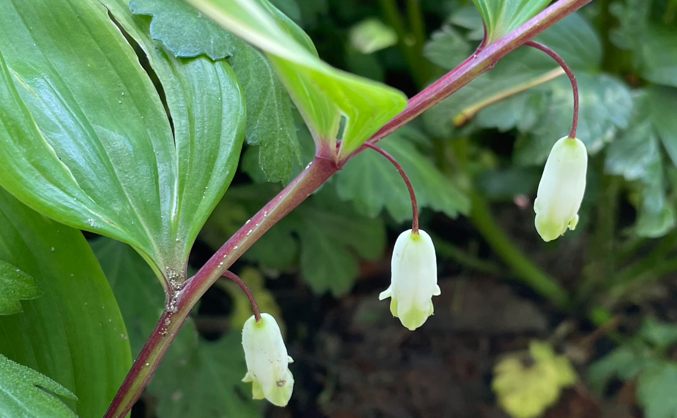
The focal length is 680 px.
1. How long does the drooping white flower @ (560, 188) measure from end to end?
1.9 cm
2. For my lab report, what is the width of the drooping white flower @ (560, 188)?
0.8 cm
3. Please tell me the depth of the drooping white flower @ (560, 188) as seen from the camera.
11.8 cm
